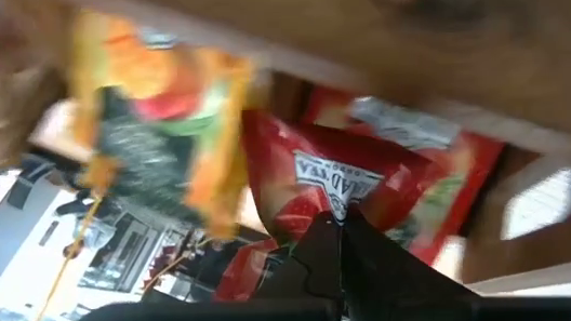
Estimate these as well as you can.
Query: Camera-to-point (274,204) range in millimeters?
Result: 103 millimeters
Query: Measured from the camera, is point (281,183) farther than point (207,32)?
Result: Yes
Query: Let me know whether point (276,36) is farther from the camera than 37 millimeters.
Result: Yes
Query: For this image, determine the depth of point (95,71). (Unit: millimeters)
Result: 118 millimeters
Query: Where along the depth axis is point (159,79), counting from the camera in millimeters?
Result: 110 millimeters
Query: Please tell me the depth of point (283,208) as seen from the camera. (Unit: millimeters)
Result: 102 millimeters
